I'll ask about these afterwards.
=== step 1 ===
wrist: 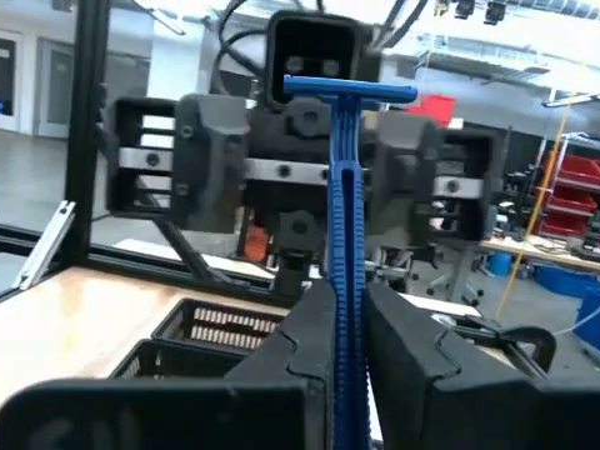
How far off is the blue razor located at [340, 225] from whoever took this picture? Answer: about 4.2 in
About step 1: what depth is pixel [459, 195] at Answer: about 7.7 in
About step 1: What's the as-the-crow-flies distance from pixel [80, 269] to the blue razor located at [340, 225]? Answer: about 26.4 in
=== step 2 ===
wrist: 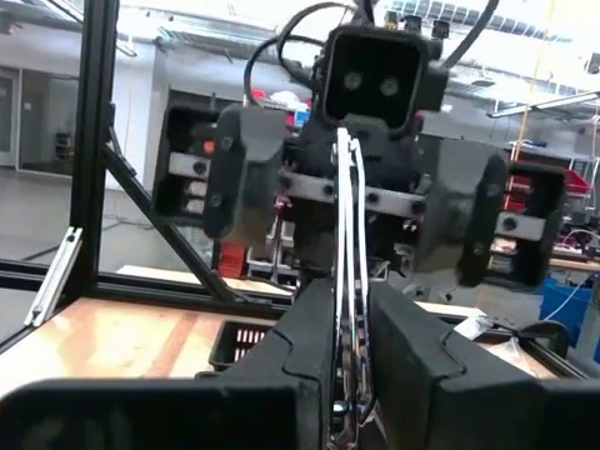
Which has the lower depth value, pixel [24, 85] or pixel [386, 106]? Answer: pixel [386, 106]
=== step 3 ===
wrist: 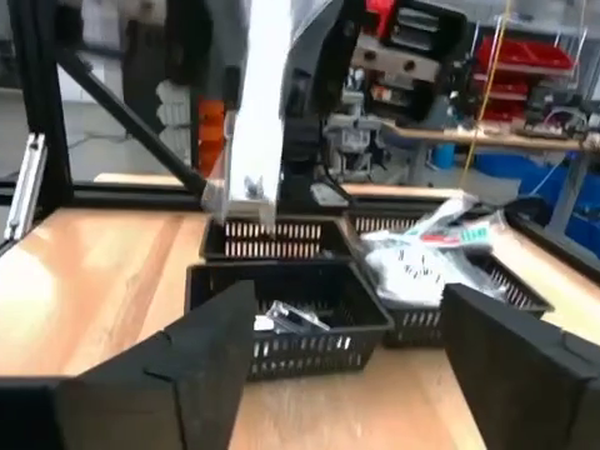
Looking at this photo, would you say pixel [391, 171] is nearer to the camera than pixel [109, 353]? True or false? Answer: false
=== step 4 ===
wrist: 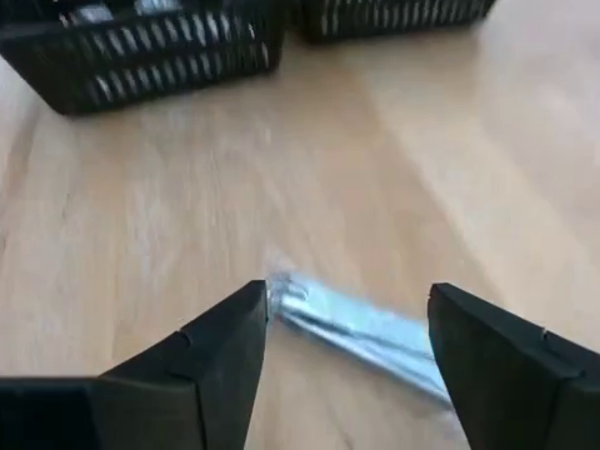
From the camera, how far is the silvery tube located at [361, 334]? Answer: about 5.4 in
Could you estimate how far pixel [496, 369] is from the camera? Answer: about 2.8 in
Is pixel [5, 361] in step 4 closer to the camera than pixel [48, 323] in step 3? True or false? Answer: true
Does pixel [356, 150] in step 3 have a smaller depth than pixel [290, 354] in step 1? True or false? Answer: false
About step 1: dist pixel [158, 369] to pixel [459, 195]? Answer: about 13.5 in
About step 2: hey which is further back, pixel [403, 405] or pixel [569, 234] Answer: pixel [569, 234]
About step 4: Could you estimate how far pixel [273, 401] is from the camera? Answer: about 5.1 in
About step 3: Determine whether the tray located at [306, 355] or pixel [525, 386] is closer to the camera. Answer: pixel [525, 386]
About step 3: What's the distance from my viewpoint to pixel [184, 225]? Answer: about 22.6 in
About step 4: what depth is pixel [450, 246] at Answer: about 6.6 in
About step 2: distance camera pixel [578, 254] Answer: about 95.8 in
